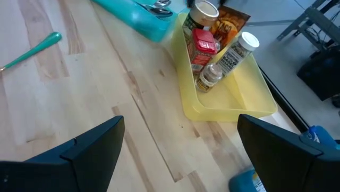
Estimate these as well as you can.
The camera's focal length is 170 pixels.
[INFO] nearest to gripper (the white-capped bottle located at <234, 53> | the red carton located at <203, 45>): the red carton
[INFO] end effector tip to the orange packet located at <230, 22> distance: 14.7 inches
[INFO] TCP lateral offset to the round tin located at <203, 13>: right: 2.2 inches
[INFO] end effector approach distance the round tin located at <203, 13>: 11.3 inches
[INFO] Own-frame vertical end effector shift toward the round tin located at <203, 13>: up
